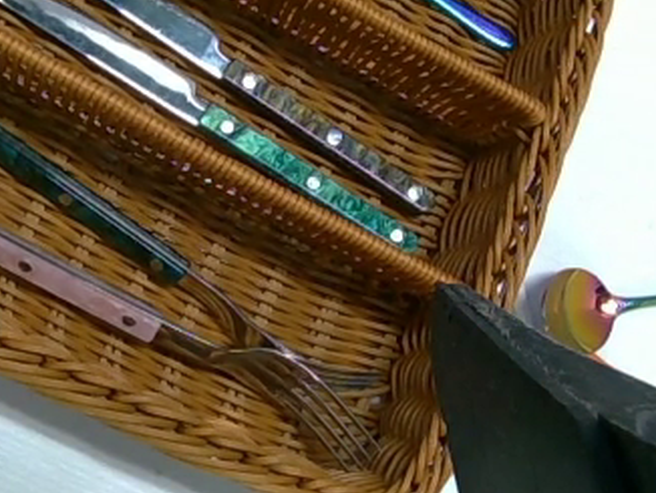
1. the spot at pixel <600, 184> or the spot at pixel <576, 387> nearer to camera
the spot at pixel <576, 387>
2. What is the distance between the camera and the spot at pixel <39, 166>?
approximately 310 mm
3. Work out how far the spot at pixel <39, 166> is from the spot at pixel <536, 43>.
approximately 241 mm
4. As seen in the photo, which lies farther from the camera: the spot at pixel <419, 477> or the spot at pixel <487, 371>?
the spot at pixel <419, 477>
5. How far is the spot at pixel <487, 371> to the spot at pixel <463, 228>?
approximately 255 mm
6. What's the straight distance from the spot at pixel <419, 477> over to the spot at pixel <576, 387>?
approximately 223 mm
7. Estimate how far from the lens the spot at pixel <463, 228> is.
approximately 369 mm
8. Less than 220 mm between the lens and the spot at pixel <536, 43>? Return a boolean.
false
